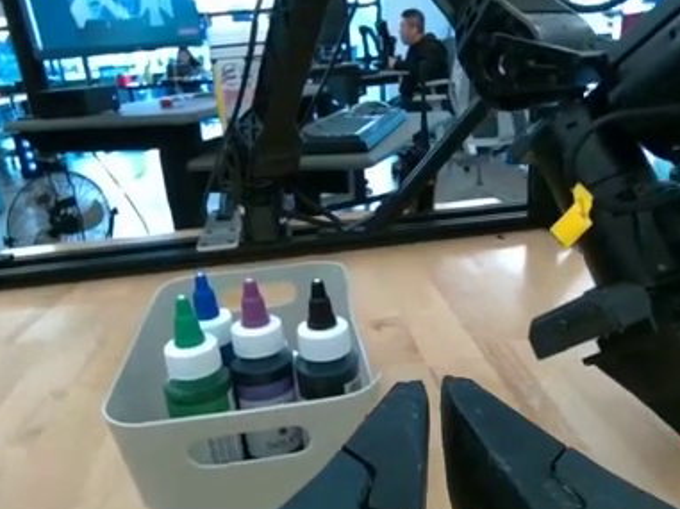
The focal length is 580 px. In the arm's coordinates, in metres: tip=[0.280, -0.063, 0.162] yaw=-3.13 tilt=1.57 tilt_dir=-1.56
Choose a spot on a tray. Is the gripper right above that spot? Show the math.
Tray: at (247, 433)
Where the gripper would land: below the image
Gap right in the image ≈ -0.075 m
Gap up in the image ≈ 0.135 m
Image right, in the arm's axes = (cos(yaw), sin(yaw)) = (cos(-3.13), sin(-3.13)) = (-1.000, -0.012)
Image up, in the arm's axes = (-sin(yaw), cos(yaw)) = (0.012, -1.000)
Move = gap right · image right + gap up · image up = -0.075 · (-1.000, -0.012) + 0.135 · (0.012, -1.000) = (0.077, -0.134) m
Goal = tip + move = (0.280, -0.063) + (0.077, -0.134) = (0.357, -0.197) m
Length of the move = √(0.077² + (-0.134)²) = 0.155 m
Lined up (within 0.02 m)? 0.155 ≥ 0.02, so no
